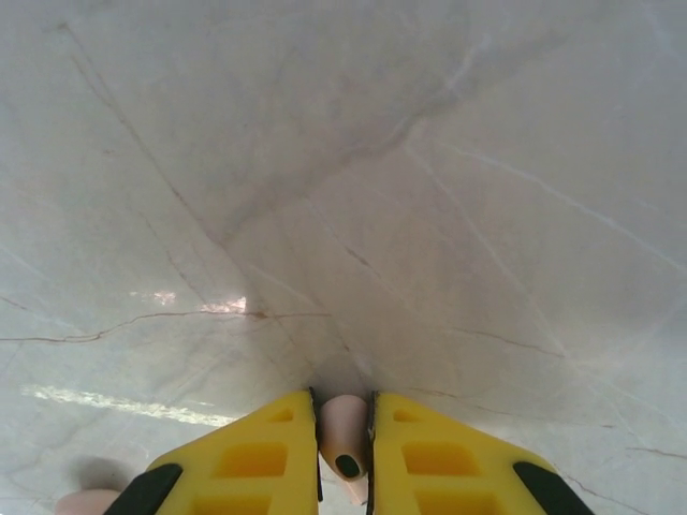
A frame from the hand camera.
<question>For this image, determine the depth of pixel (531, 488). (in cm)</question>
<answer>6 centimeters.</answer>
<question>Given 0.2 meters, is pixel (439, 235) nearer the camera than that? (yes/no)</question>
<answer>Yes.</answer>
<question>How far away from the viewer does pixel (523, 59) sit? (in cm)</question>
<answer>6 centimeters.</answer>
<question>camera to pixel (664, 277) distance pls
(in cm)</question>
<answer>8 centimeters.</answer>
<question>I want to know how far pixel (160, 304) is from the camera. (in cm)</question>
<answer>8 centimeters.</answer>
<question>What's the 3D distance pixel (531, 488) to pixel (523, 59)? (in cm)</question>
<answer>6 centimeters.</answer>
